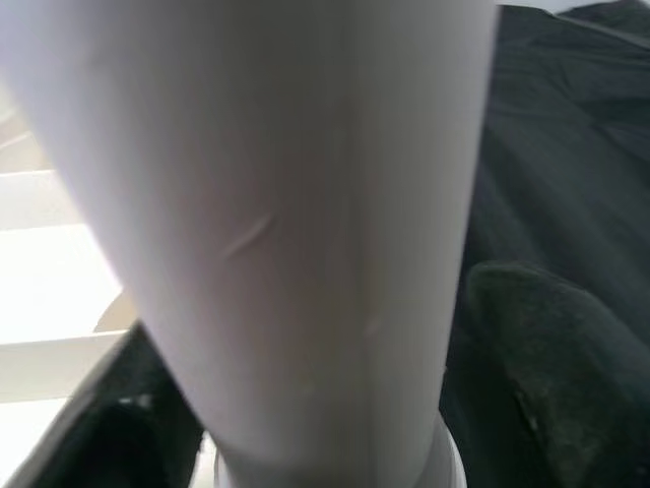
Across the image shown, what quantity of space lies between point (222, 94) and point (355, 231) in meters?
0.022

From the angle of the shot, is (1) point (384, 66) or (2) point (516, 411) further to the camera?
(2) point (516, 411)

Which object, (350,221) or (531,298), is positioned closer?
(350,221)

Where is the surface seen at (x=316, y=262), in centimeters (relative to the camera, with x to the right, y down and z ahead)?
(-0.1, 0.3, 5.3)

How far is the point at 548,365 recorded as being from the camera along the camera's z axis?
0.215ft

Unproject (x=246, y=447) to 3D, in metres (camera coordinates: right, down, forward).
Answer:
(-0.012, 0.032, 0.062)

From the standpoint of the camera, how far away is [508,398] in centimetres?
7.0

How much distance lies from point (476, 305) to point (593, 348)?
0.070 feet

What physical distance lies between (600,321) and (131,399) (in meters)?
0.072

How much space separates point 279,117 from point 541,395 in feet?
0.191

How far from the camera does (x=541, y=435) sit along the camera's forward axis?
65mm

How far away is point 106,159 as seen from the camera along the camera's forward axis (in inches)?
1.89

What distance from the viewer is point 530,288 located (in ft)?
0.241

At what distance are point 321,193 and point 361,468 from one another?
0.042 m

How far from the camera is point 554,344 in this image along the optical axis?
66 mm

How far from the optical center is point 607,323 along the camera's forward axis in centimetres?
6.5

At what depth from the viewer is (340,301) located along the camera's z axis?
56 millimetres

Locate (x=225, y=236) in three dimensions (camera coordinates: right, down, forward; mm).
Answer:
(-12, 0, 51)

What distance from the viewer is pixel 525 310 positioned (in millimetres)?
72
